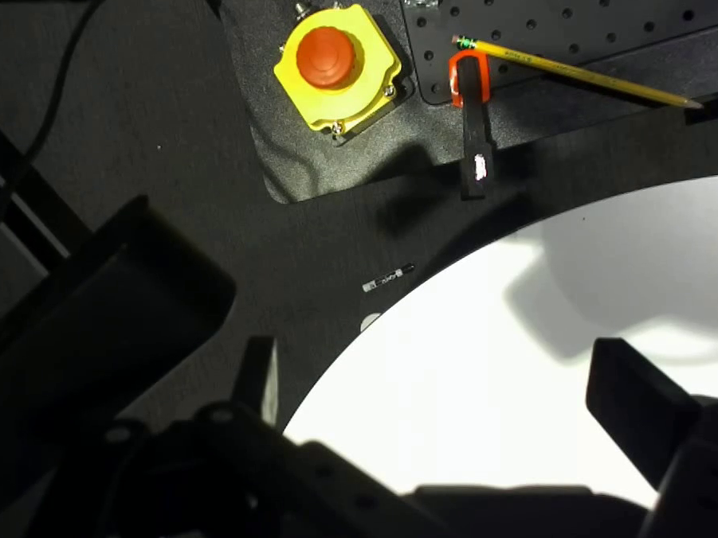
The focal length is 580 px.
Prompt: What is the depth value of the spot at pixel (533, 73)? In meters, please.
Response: about 0.457 m

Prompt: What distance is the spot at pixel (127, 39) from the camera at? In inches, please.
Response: about 53.8 in

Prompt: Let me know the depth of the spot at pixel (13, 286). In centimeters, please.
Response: about 148.6 cm

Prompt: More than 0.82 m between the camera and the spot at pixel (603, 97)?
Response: no

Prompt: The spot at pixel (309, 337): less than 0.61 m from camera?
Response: no

